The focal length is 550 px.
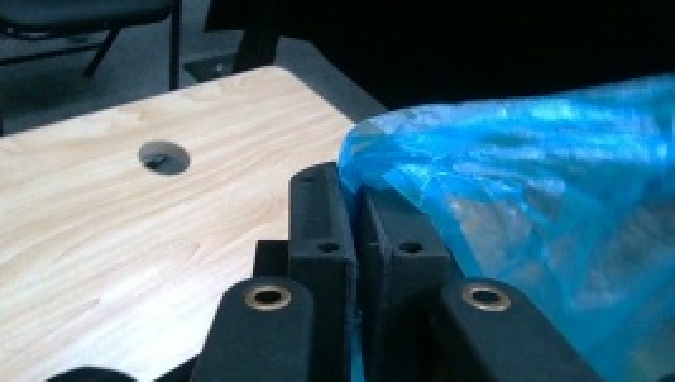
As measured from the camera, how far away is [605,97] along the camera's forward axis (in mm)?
131

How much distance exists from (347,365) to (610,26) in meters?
1.264

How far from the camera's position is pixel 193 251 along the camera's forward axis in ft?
1.476

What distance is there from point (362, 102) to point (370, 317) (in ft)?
5.583

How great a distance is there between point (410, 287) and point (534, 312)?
0.055 ft

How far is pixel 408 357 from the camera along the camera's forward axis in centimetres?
8.2

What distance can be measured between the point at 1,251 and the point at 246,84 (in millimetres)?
355

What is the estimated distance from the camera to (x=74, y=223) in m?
0.426

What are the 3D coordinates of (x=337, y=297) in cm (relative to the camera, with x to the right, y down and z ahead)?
(0.0, 1.5, 8.0)

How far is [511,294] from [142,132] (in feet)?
1.676

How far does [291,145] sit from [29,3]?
61.0 centimetres

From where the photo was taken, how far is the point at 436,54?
4.710 feet

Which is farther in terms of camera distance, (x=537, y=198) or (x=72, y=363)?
(x=72, y=363)

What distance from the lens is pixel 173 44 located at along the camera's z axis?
1.212 m

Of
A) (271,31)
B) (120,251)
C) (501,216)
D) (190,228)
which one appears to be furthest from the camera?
(271,31)

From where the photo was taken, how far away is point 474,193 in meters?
0.125

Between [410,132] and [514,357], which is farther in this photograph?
[410,132]

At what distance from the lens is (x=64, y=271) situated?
0.392 meters

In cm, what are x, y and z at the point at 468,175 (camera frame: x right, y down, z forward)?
(2.8, -0.3, 12.3)

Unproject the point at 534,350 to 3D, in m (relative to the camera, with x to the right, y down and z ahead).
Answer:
(0.022, 0.018, 0.064)

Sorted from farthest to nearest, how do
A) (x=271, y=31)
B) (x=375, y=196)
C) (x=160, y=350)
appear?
(x=271, y=31), (x=160, y=350), (x=375, y=196)

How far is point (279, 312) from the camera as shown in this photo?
69 mm

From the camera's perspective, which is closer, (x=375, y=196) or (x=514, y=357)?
(x=514, y=357)
